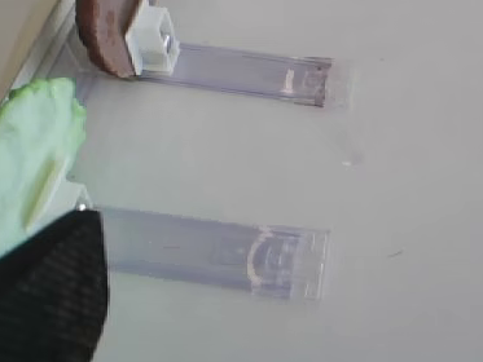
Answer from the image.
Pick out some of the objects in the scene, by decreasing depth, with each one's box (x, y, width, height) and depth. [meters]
1. clear plastic strip: [140, 43, 193, 64]; 0.413 m
2. clear plastic strip: [98, 207, 230, 94]; 0.338 m
3. white plastic clip: [25, 160, 67, 73]; 0.307 m

